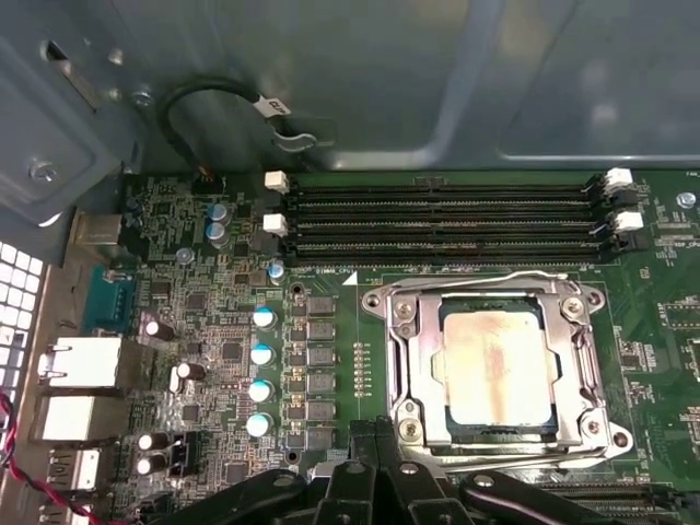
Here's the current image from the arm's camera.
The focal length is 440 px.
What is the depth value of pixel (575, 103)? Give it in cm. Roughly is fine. approx. 16 centimetres
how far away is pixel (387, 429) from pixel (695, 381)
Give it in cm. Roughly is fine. approx. 13 centimetres
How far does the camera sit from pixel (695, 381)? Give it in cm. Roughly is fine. approx. 17 centimetres
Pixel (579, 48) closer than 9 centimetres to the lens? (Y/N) N
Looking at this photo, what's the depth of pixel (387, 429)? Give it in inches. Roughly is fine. approx. 6 inches
